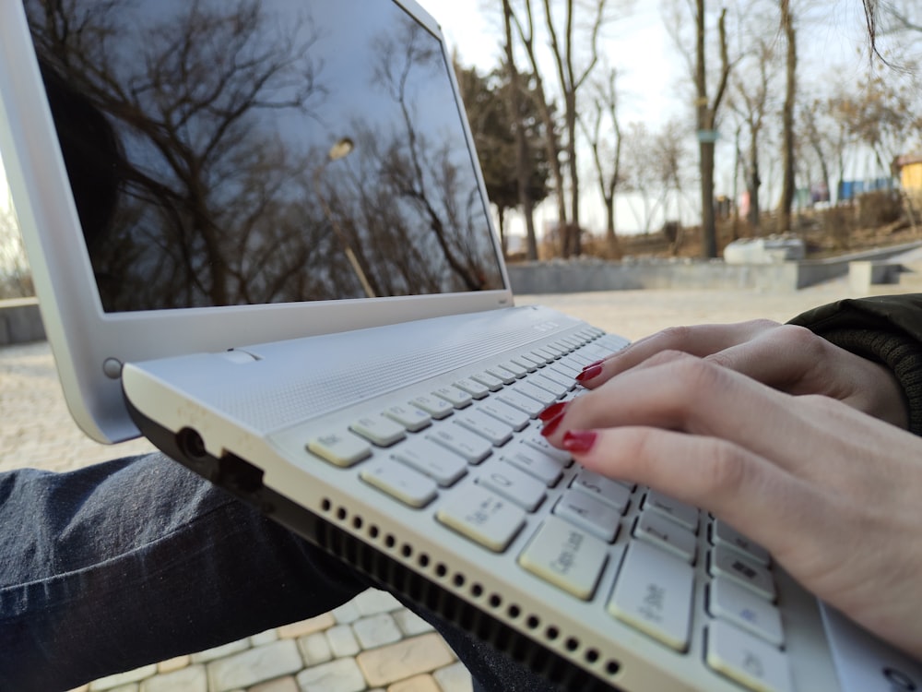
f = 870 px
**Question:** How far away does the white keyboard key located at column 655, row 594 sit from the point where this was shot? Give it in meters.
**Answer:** around 0.17m

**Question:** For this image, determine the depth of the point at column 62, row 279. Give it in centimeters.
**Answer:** around 22cm

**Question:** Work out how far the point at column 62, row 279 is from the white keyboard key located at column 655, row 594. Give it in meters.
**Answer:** around 0.16m

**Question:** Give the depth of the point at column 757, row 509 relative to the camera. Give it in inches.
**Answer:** around 7in

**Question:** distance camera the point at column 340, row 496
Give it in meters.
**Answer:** around 0.18m

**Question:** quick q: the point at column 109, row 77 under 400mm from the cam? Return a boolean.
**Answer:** true

